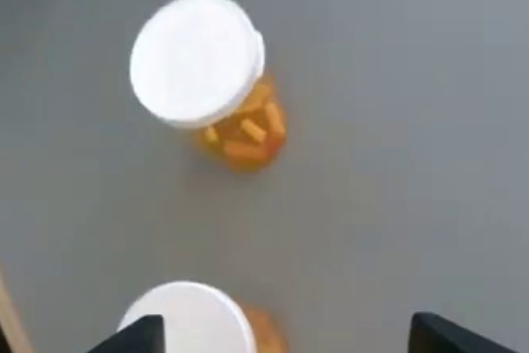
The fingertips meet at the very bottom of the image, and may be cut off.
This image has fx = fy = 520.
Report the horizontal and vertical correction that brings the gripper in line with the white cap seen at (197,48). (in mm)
26mm left, 59mm up.
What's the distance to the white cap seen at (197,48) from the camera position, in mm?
About 167mm.
